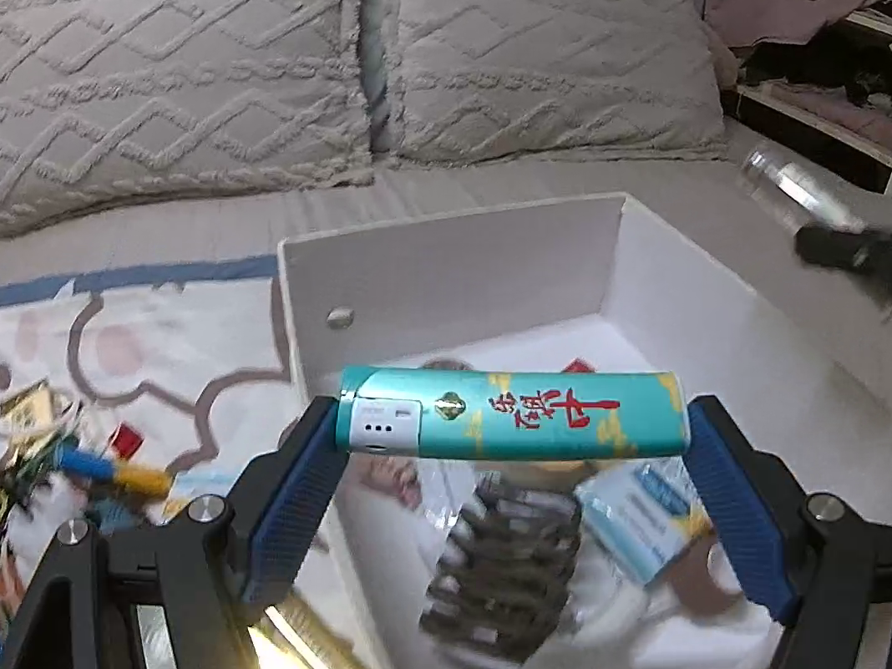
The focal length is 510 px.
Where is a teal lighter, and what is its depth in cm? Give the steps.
Location: (402, 413)
Endpoints: (512, 460), (514, 373)
Size in pixels = sqrt((514 - 512)^2 + (460 - 373)^2) = 87 px
Actual size: about 1.9 cm
Depth = focal length * actual size / size in pixels = 510 * 1.9 / 87 = 11.1 cm
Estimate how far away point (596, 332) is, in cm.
42.4
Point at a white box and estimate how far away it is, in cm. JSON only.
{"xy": [546, 285], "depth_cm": 40.2}
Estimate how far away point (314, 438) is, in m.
0.094
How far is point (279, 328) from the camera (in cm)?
36.5
